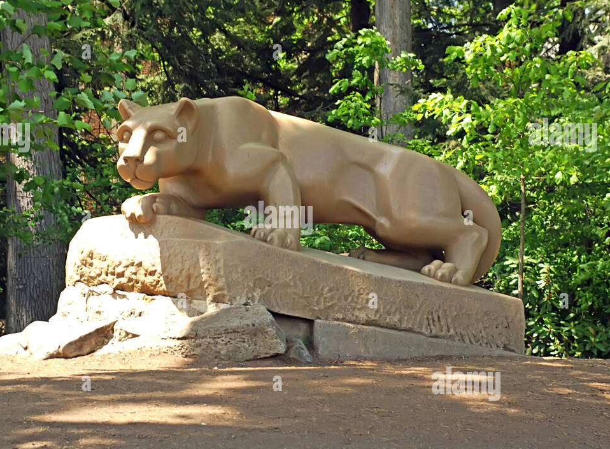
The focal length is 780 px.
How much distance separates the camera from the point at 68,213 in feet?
31.5

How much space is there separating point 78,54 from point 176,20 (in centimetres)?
187

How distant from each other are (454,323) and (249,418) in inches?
130

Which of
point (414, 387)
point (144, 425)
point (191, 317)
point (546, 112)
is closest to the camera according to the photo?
point (144, 425)

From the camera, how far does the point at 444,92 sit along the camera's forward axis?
1419 cm

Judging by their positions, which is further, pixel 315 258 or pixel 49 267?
pixel 49 267

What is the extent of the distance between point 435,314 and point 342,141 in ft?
6.07

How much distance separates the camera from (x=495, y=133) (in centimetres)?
980

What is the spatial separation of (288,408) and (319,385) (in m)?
0.68

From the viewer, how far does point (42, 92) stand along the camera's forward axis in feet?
35.2

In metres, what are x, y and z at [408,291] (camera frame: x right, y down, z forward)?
(0.91, 0.59, 6.85)

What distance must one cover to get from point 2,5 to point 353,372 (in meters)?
3.70

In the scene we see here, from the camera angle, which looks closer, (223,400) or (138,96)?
(223,400)

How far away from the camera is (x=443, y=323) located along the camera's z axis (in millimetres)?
6988

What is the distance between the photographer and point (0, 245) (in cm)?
1168

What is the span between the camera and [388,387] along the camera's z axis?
203 inches

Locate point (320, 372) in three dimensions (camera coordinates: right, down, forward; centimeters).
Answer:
(11, 107, 558)

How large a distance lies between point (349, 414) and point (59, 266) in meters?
7.64

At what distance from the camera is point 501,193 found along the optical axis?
29.5ft

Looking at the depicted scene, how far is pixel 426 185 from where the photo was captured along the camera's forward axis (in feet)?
24.2

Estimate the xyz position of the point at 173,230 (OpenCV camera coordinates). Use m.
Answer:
(-1.11, 0.05, 6.55)

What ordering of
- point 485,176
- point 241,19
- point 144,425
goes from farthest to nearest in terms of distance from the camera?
point 241,19 → point 485,176 → point 144,425

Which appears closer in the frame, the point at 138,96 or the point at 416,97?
the point at 138,96
